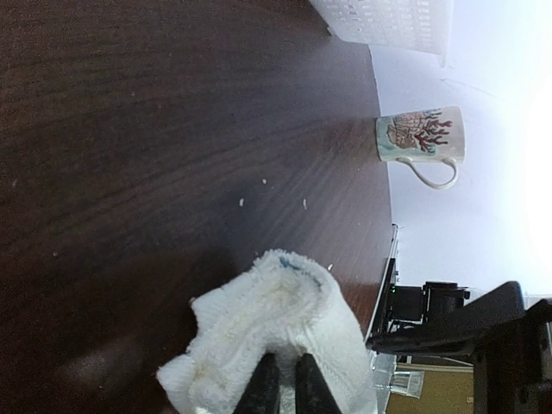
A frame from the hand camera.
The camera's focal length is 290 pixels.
Operator: am I lined up on the towel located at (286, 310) to within 3cm
Robot: yes
Operator: How far are the tips of the gripper jaws from the white basket located at (417, 25)?
Robot: 23.9cm
Operator: How much further along its pointing direction must the tool tip go to reach the level of the towel?
Robot: 0.9cm
